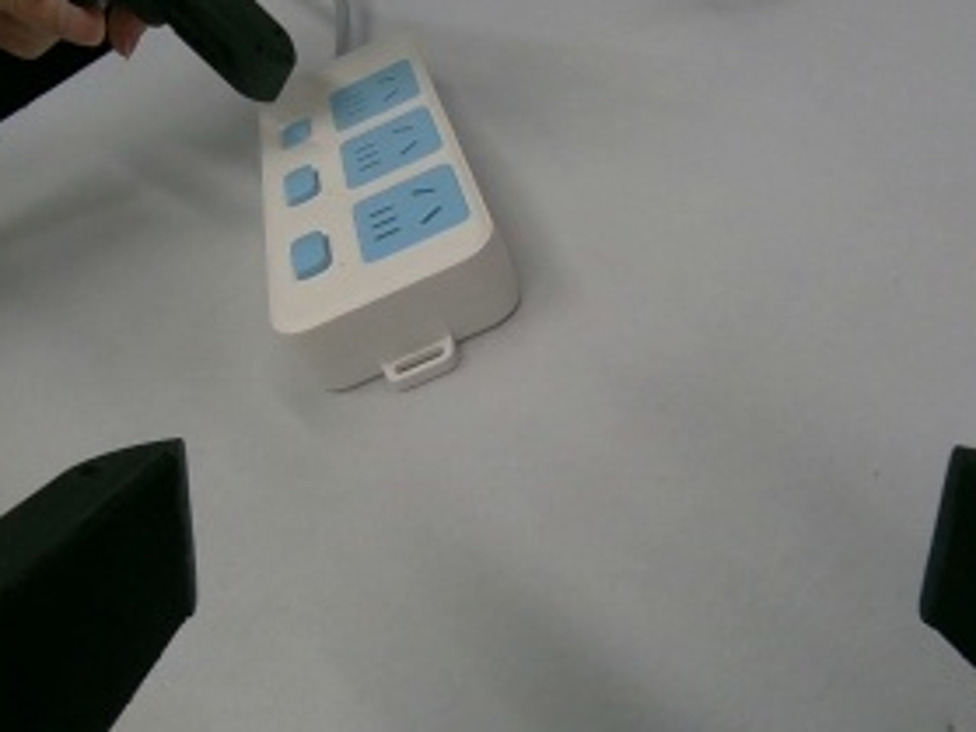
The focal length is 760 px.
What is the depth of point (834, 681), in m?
0.14
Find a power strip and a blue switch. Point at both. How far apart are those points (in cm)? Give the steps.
Power strip: pixel (393, 281), depth ~ 21.0 cm
Blue switch: pixel (313, 246), depth ~ 23.1 cm
Difference across the image ~ 3.0 cm
Depth difference = 23.1 - 21.0 = 2.1 cm
Distance = sqrt(difference across the image**2 + depth difference**2) = sqrt(3.0**2 + 2.1**2) = 3.7 cm
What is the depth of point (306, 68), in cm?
39.6
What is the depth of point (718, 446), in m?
0.18
